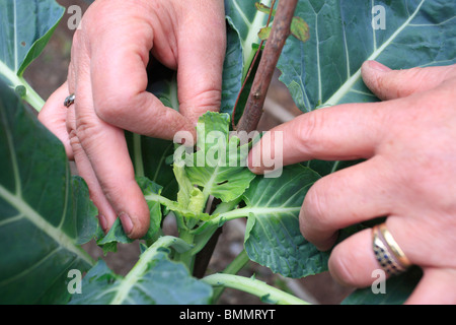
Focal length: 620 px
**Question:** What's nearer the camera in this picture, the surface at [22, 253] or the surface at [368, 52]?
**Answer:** the surface at [22, 253]

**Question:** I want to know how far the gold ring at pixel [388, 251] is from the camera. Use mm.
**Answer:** 235 mm

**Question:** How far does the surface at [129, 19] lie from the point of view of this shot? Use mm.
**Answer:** 275 mm

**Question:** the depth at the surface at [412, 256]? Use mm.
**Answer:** 233 mm

